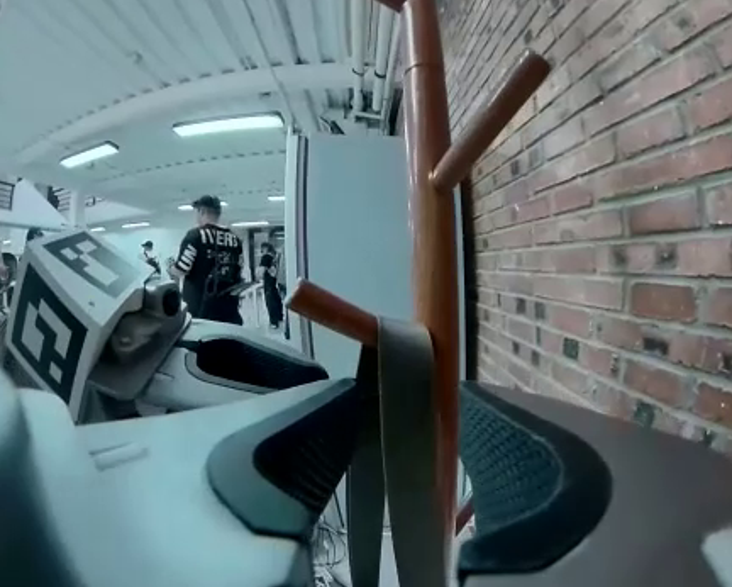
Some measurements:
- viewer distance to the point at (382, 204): 28.9 in.
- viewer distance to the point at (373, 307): 30.4 in.
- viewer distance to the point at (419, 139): 5.6 in.
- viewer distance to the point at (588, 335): 13.7 in.
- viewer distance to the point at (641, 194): 8.2 in.
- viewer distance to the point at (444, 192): 5.6 in.
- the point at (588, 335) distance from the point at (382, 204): 24.6 in.
